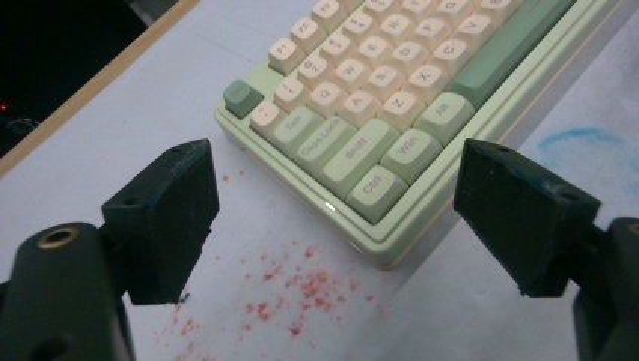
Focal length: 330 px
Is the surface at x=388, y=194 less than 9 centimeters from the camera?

no

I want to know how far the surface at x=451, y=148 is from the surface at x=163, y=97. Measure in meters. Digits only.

0.252

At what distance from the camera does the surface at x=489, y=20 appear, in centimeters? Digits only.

15.8

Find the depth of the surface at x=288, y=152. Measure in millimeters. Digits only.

166

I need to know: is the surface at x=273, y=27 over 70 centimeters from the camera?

no

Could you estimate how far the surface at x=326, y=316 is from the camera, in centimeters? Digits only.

14.6

